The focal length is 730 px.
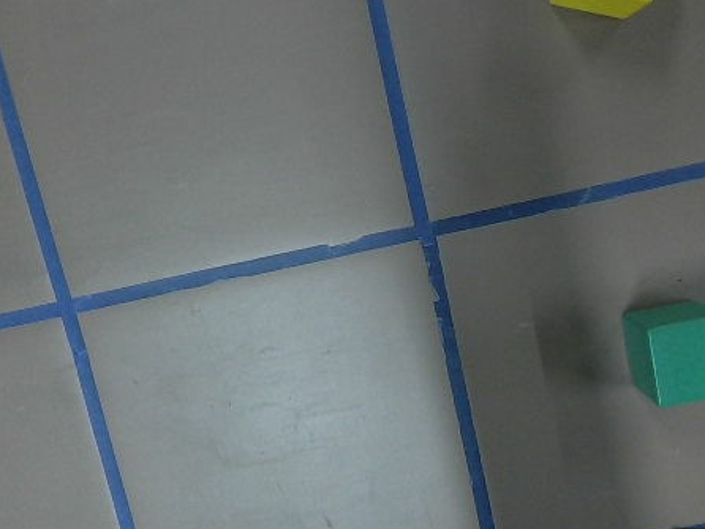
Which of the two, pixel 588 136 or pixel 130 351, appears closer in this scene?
pixel 588 136

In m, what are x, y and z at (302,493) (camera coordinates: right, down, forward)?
(-0.034, 0.155, 0.494)

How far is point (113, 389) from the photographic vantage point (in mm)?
491

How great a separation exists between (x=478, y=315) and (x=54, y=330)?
278 mm

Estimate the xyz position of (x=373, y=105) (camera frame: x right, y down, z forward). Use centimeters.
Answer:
(1.3, -10.0, 46.0)

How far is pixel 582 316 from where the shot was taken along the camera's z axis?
1.540 ft

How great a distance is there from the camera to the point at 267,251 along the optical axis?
0.475 metres

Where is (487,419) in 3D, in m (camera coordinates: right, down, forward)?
(0.090, 0.103, 0.481)

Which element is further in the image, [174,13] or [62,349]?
[62,349]

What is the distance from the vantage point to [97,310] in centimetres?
48.5

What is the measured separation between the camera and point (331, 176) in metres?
0.467

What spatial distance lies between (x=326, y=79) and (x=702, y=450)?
0.346 meters

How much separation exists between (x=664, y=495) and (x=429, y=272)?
220 mm

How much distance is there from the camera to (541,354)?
1.554ft

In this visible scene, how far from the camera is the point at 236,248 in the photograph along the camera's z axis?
47.6 centimetres

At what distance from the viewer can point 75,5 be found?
463mm

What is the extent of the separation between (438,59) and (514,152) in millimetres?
75

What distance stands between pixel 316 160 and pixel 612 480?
289 mm

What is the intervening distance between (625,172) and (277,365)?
0.255m

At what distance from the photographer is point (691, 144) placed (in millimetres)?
453
